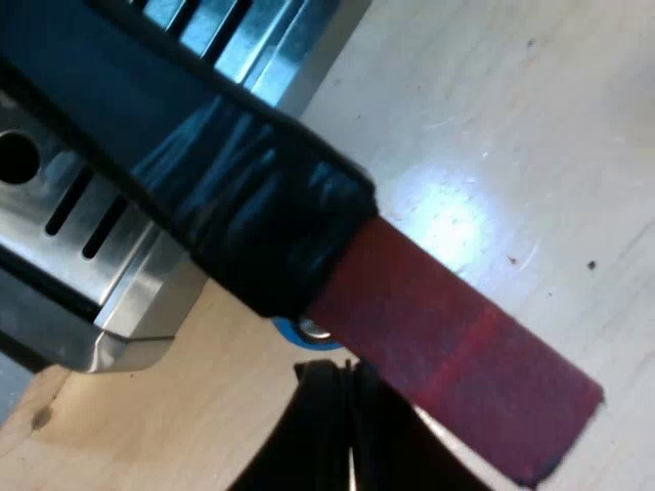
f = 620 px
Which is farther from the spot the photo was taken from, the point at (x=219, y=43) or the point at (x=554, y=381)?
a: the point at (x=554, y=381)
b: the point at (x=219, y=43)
b
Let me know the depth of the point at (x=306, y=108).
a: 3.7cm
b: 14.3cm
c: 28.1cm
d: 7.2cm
c
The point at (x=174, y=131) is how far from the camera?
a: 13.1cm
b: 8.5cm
b
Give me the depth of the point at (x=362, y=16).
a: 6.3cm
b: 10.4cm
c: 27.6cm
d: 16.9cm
c
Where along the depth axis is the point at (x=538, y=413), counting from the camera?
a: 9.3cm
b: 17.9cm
a
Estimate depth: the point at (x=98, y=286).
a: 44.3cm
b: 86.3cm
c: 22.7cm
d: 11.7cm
c
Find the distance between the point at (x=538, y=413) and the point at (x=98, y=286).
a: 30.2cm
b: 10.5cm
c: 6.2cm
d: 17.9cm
d
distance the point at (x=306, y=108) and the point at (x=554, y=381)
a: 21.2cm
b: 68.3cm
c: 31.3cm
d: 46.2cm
a
